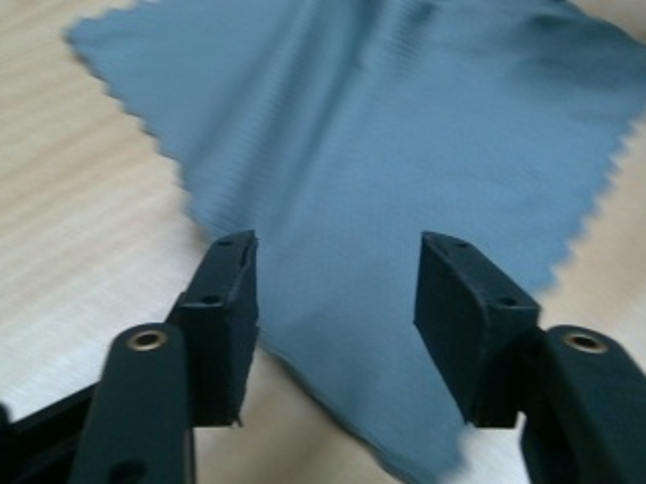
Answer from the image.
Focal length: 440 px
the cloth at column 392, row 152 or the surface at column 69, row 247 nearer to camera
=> the surface at column 69, row 247
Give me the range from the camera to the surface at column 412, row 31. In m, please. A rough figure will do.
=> 0.21 metres
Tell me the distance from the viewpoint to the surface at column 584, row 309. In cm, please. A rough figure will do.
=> 14 centimetres
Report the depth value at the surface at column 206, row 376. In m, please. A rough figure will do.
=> 0.07 metres
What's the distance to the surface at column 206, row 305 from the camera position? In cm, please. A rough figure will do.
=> 7 centimetres
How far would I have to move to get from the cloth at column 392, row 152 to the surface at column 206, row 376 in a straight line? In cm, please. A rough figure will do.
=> 12 centimetres
